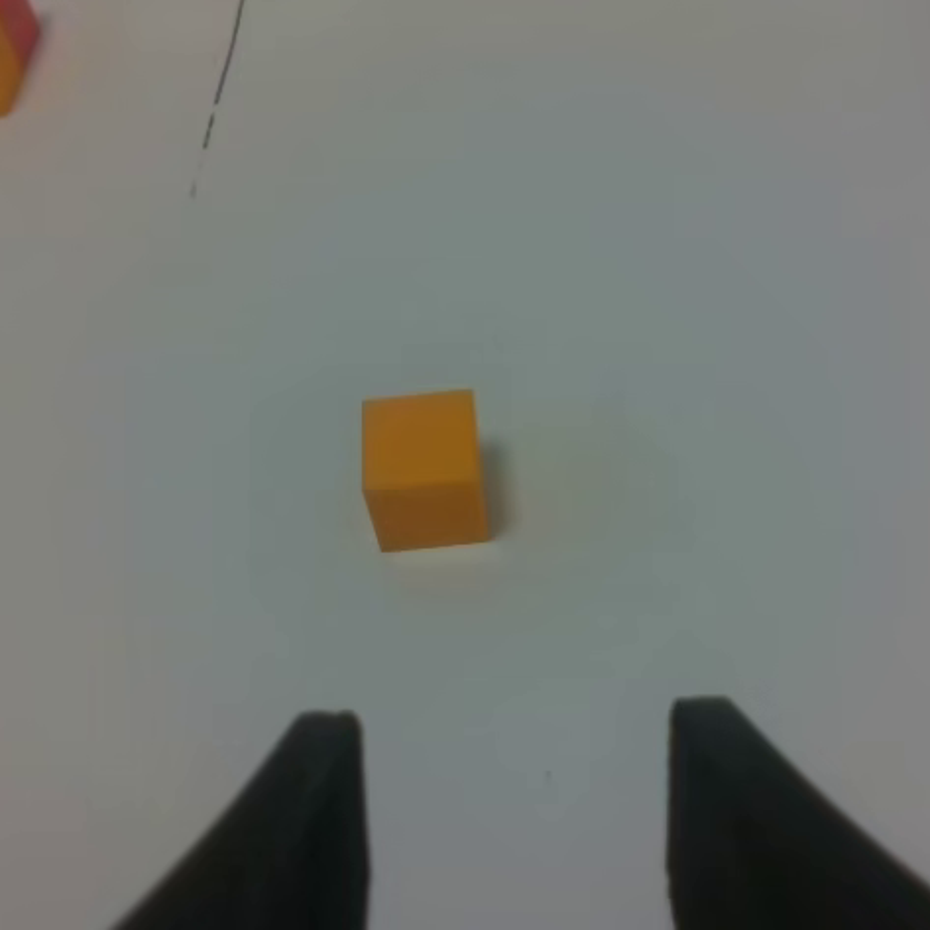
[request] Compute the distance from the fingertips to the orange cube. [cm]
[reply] Roughly 27.2 cm
